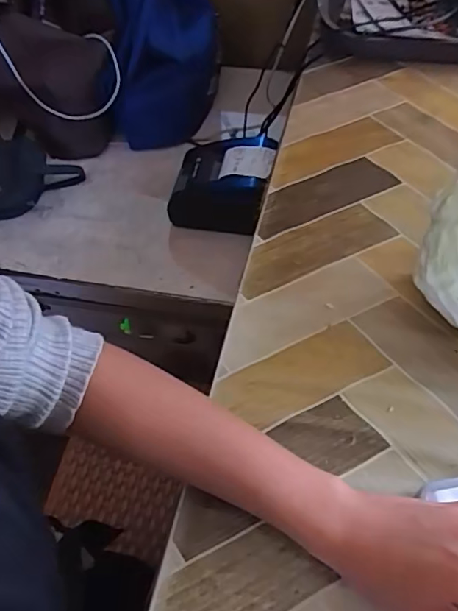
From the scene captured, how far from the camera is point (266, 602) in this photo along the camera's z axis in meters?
0.333

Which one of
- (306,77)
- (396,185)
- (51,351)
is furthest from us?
(306,77)

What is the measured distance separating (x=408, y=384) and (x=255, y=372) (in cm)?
11.9

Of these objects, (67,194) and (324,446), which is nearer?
(324,446)

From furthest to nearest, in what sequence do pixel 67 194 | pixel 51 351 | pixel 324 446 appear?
pixel 67 194 → pixel 324 446 → pixel 51 351

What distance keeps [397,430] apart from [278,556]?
0.405ft

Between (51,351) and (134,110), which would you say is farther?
(134,110)

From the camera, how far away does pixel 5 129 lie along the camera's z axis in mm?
858

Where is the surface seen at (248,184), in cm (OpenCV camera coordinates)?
(2.4, -15.4, 65.5)

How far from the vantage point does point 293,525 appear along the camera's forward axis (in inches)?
12.58

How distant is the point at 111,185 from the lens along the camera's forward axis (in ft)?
2.557

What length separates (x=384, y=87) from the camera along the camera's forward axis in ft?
1.979

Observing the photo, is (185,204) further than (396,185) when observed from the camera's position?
Yes

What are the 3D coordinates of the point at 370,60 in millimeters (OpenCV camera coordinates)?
(177, -305, 632)

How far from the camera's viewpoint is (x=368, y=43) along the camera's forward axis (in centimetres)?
61.5

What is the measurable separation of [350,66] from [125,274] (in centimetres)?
39.3

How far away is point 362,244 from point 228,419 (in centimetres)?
22.8

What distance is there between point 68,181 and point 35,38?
20.2cm

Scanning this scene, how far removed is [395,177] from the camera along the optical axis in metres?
0.522

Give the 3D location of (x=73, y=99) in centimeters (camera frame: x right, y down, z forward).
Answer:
(-22.2, -29.5, 73.4)

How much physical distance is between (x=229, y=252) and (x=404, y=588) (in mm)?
482

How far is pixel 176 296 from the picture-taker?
68.4 centimetres

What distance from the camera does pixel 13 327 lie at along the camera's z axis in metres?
0.292
